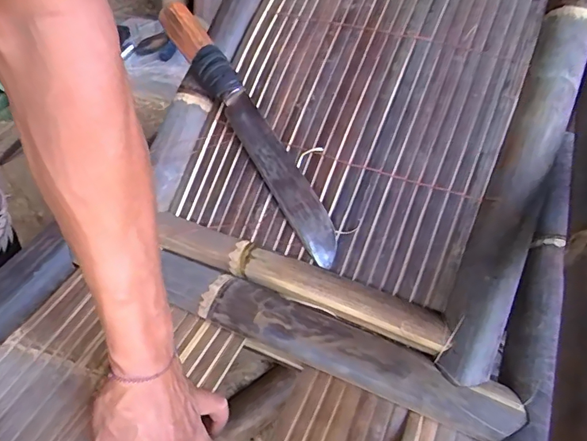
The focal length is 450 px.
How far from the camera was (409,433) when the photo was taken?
38.1cm

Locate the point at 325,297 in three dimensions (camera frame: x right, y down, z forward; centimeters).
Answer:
(3.1, 7.5, 43.8)

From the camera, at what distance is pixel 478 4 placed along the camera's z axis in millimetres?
471

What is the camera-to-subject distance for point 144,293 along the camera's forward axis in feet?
1.045

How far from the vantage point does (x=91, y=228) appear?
11.07 inches

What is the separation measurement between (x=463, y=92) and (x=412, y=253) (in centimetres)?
17.2

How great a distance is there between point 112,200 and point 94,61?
0.269 feet

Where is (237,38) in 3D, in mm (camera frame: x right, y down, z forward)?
(-66, -213, 525)

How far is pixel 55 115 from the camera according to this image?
24.7cm

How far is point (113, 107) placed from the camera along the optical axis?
25.7 centimetres

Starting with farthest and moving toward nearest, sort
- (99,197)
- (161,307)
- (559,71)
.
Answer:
(559,71) → (161,307) → (99,197)

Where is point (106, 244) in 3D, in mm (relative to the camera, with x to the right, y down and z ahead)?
(-119, 15, 289)

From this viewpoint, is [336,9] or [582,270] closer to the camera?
[582,270]

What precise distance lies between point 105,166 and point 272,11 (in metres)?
0.353

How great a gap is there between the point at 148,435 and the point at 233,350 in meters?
0.124

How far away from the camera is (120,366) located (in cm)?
32.2

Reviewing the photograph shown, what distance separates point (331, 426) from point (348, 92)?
32.9 centimetres

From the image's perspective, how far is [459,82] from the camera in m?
0.457

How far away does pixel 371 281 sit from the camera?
44.4 centimetres

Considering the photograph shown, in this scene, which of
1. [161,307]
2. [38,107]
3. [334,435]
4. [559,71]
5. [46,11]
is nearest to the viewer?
[46,11]

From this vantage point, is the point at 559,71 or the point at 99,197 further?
the point at 559,71

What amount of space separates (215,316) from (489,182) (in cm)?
29.7
